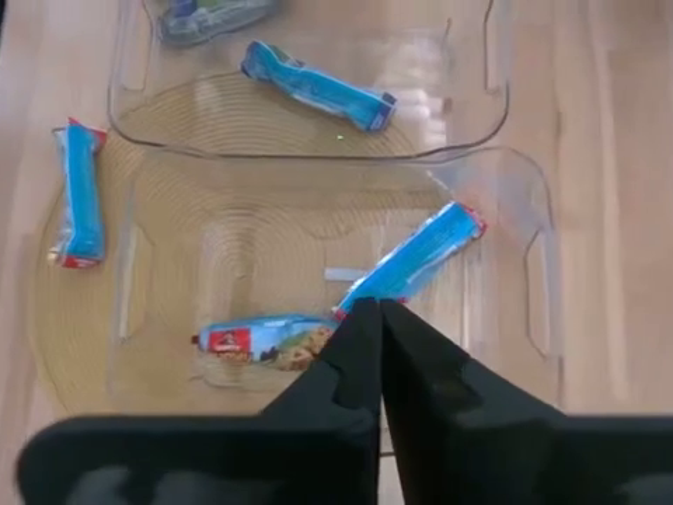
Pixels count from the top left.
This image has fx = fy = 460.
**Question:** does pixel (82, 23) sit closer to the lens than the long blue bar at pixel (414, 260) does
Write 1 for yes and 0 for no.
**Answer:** 0

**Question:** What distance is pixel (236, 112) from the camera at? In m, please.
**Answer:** 0.400 m

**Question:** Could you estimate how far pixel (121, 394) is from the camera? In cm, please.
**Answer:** 36.0 cm

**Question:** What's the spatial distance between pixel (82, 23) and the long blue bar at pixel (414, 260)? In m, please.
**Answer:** 0.397 m

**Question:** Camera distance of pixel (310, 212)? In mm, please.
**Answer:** 377 mm

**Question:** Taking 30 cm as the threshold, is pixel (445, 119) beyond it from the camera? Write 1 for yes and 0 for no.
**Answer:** 1

